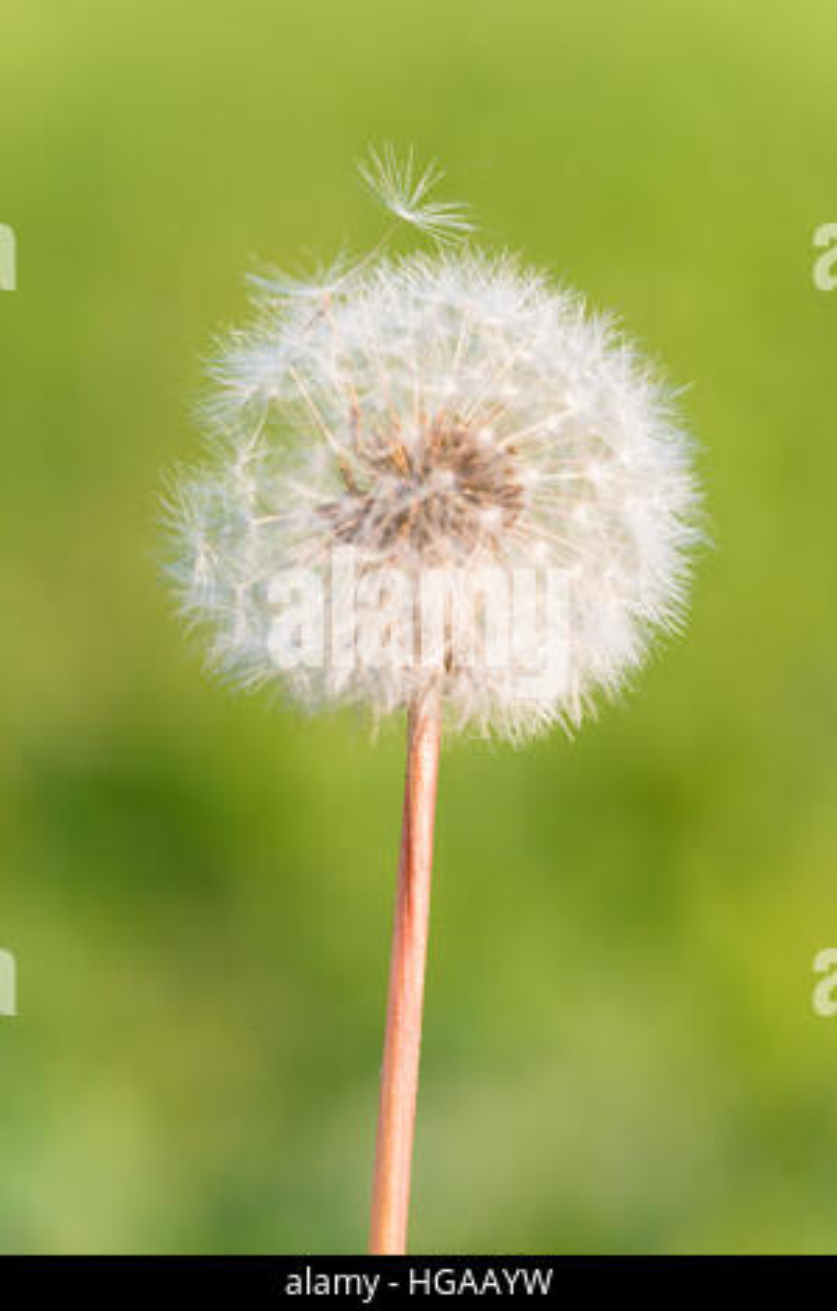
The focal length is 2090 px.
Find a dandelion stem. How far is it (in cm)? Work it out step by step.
Pixel: (408, 986)
Endpoints: (386, 1253), (425, 695)
Size in the image = sqrt((425 - 386)**2 + (1253 - 695)**2) = 559 px
Physical size ~ 5.0 cm
Depth = focal length * physical size / size in the image = 2090 * 5.0 / 559 = 18.7 cm
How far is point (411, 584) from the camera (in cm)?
19.8
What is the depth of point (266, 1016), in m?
0.28
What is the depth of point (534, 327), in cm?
21.4
